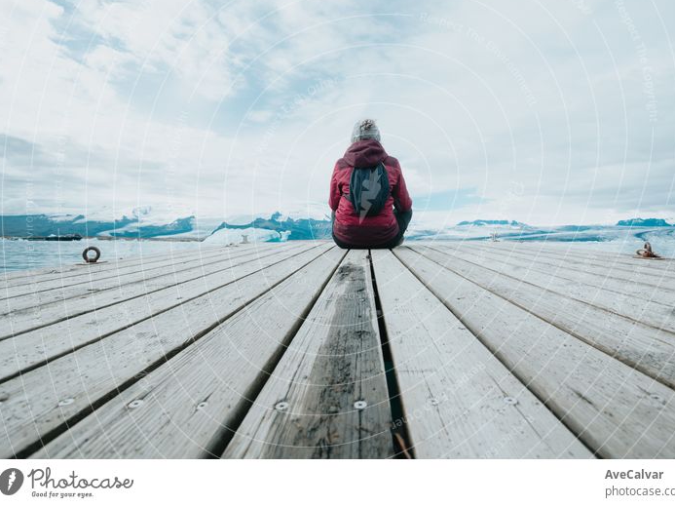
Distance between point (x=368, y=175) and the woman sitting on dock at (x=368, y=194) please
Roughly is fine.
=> 12 centimetres
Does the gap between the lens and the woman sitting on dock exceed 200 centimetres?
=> yes
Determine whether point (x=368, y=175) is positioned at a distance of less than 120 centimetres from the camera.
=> no
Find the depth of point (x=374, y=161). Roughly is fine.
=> 249 centimetres
